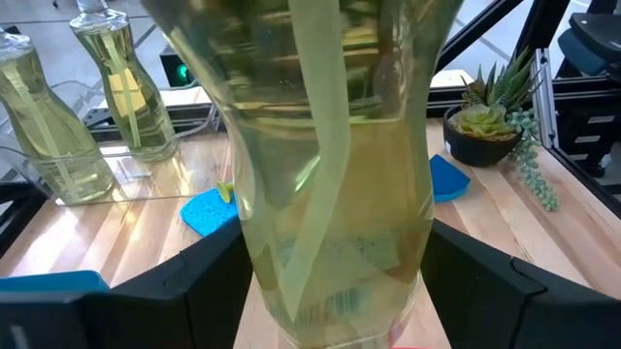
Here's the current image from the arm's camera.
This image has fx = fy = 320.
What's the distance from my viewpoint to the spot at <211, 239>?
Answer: 82 mm
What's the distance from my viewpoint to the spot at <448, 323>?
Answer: 85 mm
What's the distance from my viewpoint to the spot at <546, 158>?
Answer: 475 mm
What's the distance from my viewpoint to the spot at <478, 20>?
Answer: 510 mm
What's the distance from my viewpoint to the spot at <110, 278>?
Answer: 335 mm
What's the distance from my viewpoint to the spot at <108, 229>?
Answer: 387 mm
